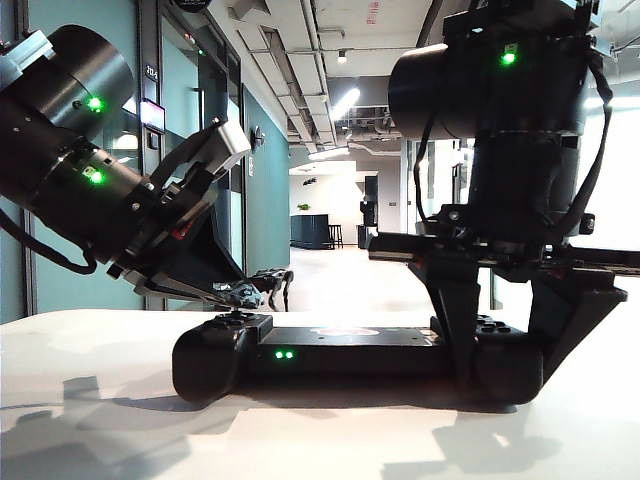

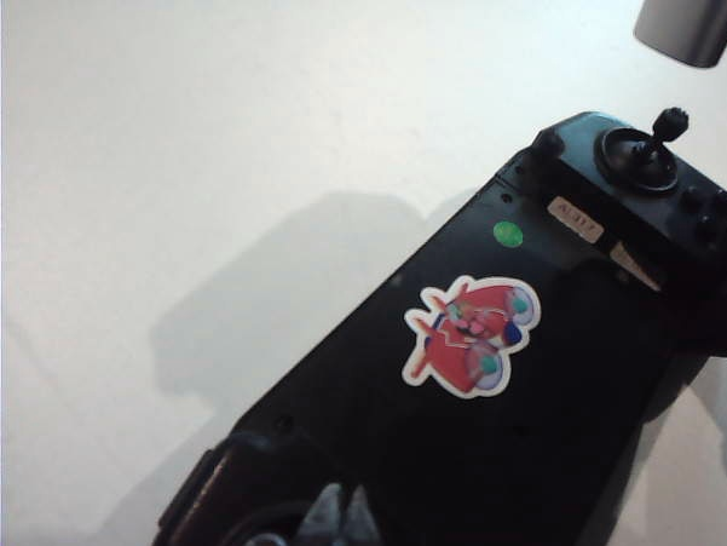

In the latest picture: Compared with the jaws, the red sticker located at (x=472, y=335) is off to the right.
